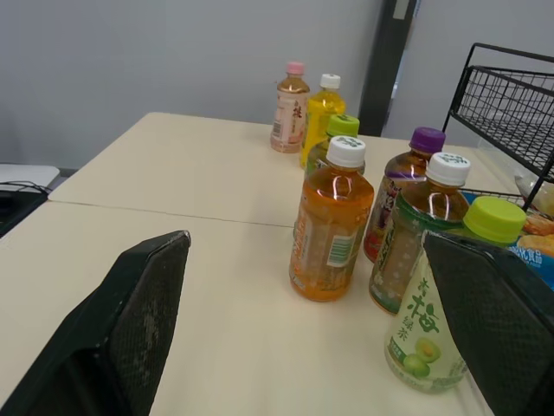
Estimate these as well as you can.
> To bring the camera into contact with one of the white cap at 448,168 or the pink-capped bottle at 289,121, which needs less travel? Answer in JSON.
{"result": "the white cap"}
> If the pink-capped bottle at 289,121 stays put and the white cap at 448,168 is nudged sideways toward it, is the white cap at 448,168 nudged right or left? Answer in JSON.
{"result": "left"}
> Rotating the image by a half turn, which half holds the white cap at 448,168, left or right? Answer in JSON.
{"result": "left"}
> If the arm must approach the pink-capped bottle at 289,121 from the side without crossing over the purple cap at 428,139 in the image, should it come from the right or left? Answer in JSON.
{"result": "left"}
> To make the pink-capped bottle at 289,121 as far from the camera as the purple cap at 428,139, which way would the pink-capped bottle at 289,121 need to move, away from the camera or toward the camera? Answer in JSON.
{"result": "toward the camera"}
